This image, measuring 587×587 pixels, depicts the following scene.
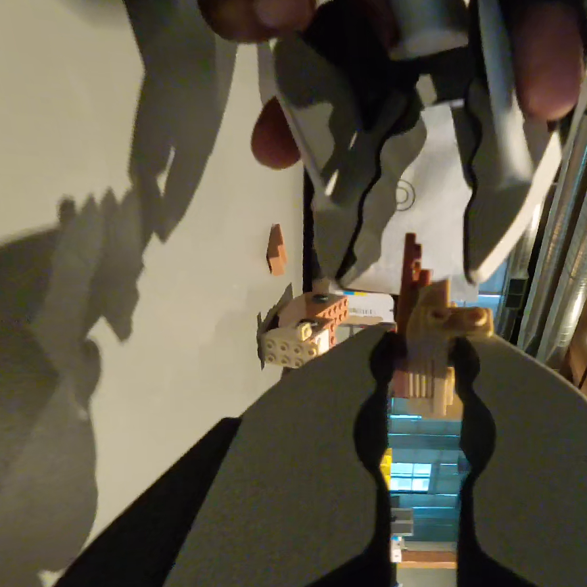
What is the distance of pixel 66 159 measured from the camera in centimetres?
13.9

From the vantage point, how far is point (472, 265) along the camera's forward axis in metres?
0.144

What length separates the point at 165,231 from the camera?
188 millimetres

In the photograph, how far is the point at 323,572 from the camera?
0.065 metres

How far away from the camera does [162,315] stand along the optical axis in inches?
7.22

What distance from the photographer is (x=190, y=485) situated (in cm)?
8.4

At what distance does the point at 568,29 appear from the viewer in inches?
5.35

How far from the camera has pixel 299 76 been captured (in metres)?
0.173
